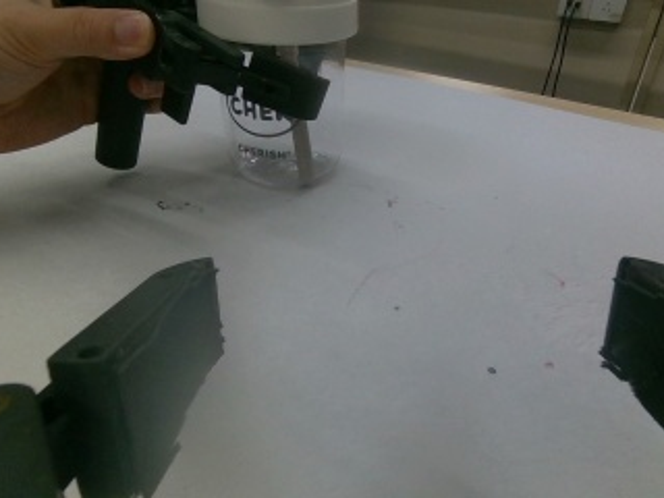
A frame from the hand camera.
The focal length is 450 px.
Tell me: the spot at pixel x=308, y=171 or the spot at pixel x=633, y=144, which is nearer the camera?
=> The spot at pixel x=308, y=171
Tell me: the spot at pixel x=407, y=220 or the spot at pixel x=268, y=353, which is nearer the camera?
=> The spot at pixel x=268, y=353
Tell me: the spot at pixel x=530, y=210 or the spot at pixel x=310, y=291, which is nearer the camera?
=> The spot at pixel x=310, y=291
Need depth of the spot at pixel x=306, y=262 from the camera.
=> Approx. 21.9 centimetres
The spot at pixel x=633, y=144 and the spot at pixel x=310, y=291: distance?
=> Approx. 28.4 centimetres
